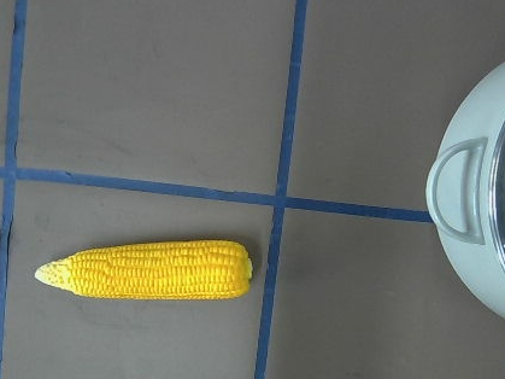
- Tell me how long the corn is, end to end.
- 18.2 centimeters
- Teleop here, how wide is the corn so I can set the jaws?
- 4.5 centimeters
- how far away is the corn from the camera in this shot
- 45.5 centimeters
